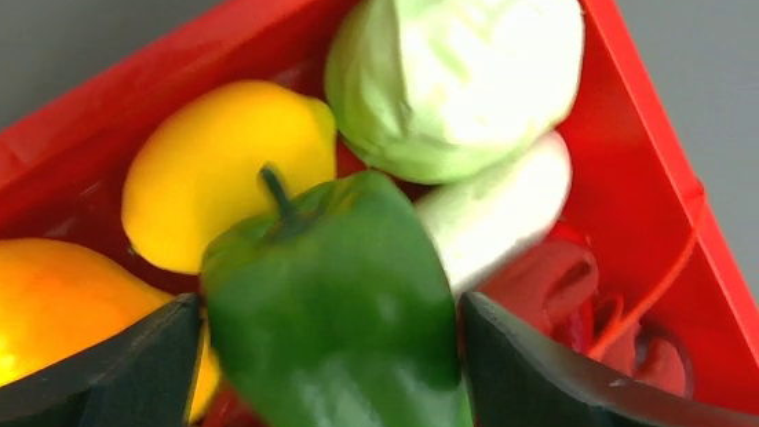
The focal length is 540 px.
* **lateral correction for the pale green cabbage:** right
* **sideways alignment to the green pepper located at <332, 306>:** right by 1 mm
* **lens-to-pale green cabbage distance:** 169 mm
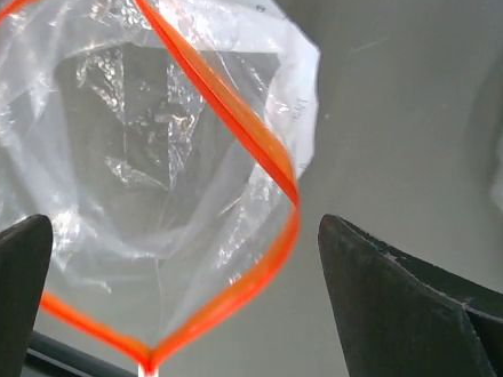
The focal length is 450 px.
* **lateral correction for the bag located at <133, 104>:** left
* **sideways alignment to the red-orange zip strip:** right by 47 mm
* **lens-to-bag located at <133, 104> distance:** 326 mm
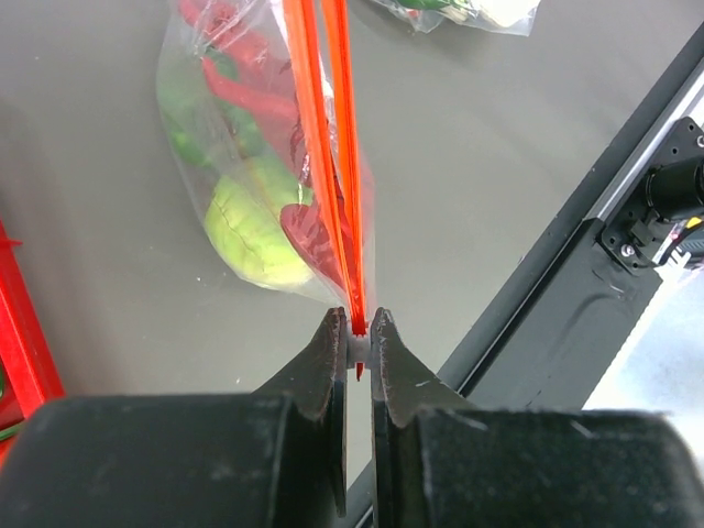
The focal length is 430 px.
* **lateral correction for the bag located at <512, 17>:** right
* **lens-to-bag located at <512, 17> distance:** 370 mm
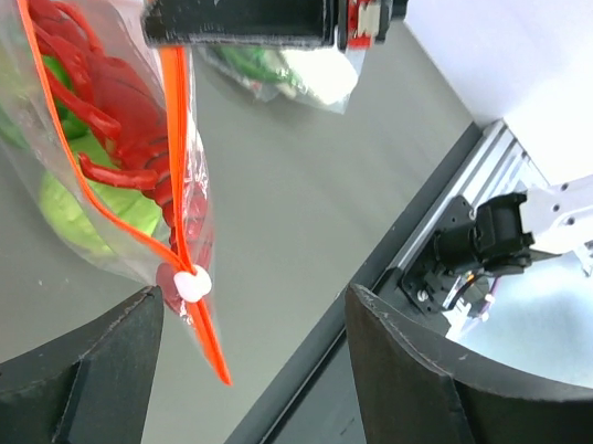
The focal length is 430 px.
* **lateral correction for the bag located at <318, 78>:** right
* **lens-to-red-orange zip strip distance:** 190 mm
